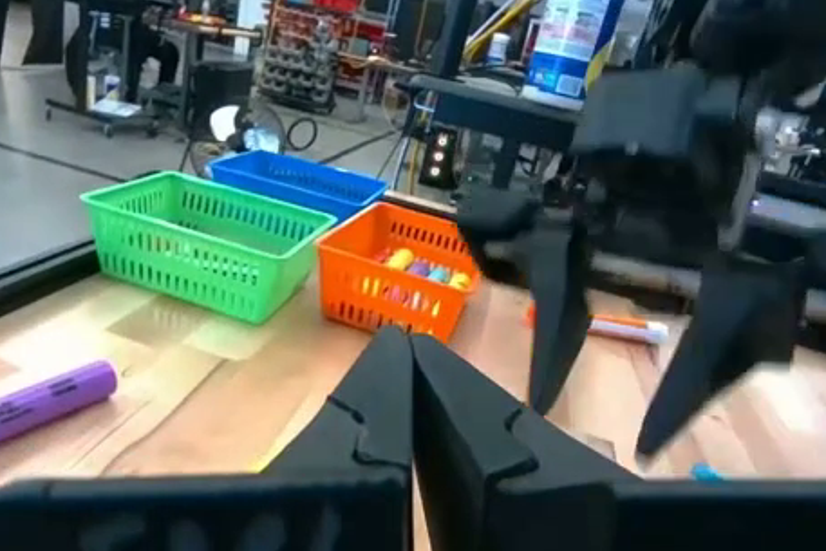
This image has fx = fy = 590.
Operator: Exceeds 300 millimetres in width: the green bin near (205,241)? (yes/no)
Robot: no
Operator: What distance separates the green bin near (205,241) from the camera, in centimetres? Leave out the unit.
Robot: 37.0
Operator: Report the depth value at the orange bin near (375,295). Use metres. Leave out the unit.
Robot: 0.393
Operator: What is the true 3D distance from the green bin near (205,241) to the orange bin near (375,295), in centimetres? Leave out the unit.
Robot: 11.6
